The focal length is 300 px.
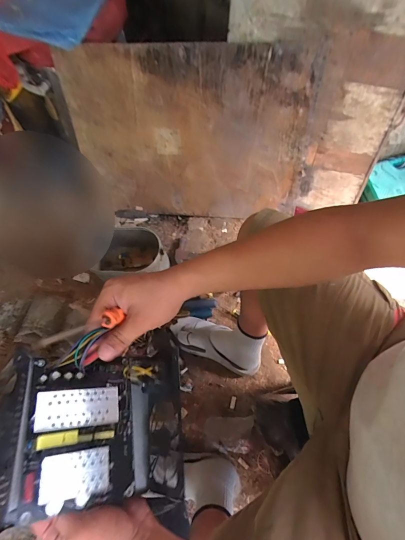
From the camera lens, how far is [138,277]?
1.086 ft

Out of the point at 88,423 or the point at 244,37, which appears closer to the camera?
the point at 88,423

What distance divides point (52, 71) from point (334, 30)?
812 mm

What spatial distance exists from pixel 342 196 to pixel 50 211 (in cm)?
102.9

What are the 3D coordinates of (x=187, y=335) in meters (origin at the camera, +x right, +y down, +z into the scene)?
(-0.042, 0.186, 0.847)

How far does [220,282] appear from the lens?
1.112 ft

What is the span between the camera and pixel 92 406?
294 mm

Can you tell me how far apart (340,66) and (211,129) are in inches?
14.33

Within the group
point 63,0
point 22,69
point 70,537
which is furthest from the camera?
point 22,69

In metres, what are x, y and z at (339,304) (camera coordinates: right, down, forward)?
(0.197, 0.049, 0.429)

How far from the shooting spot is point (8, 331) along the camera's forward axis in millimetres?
567

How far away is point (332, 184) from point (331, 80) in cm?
28.7

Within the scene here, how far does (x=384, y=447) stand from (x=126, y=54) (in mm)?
995

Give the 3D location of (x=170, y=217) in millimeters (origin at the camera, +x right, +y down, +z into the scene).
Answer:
(-121, -201, 1132)

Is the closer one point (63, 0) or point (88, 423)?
point (88, 423)

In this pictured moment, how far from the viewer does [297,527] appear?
358mm

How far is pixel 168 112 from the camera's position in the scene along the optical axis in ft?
2.902

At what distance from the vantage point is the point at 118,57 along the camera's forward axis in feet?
2.661

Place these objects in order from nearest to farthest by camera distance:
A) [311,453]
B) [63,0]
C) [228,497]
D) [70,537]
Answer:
[70,537] → [311,453] → [228,497] → [63,0]

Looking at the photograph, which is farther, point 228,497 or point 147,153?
point 147,153

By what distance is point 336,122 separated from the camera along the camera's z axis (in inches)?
32.18

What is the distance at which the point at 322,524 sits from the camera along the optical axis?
355 millimetres

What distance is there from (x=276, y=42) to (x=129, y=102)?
43.9 cm
